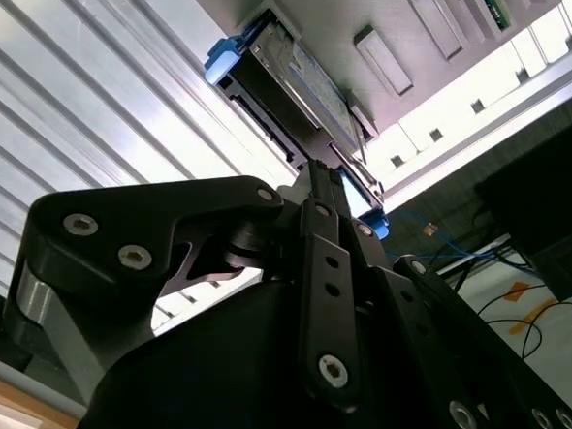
**Figure out the depth difference between the point at (445, 128) and the closer point at (99, 259)
Report lengths in m.**
0.258

**Camera-to-point at (558, 153) range (m)?**
1.131

**Identify the one closer to the camera: the point at (439, 138) or the point at (481, 217).**
point at (439, 138)

**Need depth of the point at (116, 134) from the camera. Report lengths in m.**
0.345

**Measure how far the point at (481, 217) and the point at (445, 128) are from each other. Report lengths in m.**
1.116

**Tell me the distance between the camera and the point at (449, 84). Report lengths in m.**
0.308

